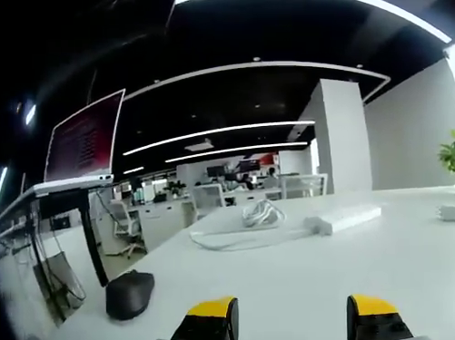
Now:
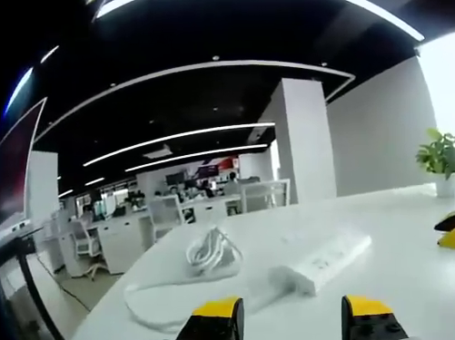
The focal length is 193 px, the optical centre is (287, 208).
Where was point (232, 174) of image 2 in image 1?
[272, 170]
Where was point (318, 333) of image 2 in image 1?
[331, 250]
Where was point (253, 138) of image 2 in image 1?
[294, 135]
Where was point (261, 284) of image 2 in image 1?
[297, 229]
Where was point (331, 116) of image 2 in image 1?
[368, 116]
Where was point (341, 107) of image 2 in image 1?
[378, 108]
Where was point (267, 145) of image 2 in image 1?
[307, 143]
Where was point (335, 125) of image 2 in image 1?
[373, 126]
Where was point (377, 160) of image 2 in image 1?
[411, 161]
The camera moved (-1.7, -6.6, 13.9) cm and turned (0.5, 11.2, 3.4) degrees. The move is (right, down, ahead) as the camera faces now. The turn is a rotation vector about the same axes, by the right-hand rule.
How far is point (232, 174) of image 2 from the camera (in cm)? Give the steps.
In image 1: (272, 170)
Lens distortion: small
Without the rotation = (272, 170) rotated by (-0.5, -11.2, -3.4) degrees = (231, 173)
Disparity in x = 231 - 232 = -1 px, too small to triangulate
Depth ≈ 499.8 cm
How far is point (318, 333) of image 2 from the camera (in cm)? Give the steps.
In image 1: (331, 250)
Lens distortion: too large to triangulate
Depth ≈ 17.4 cm
